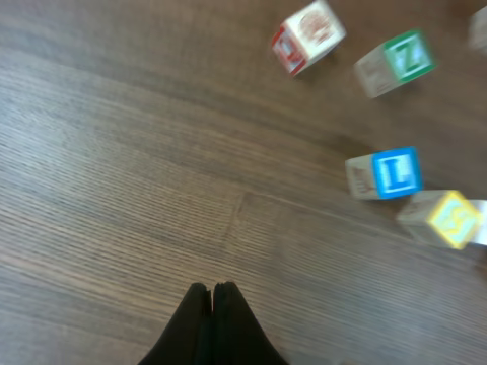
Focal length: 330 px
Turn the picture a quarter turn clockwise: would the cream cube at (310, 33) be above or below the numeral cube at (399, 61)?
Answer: above
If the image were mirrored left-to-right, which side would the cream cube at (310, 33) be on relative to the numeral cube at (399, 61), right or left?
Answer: right
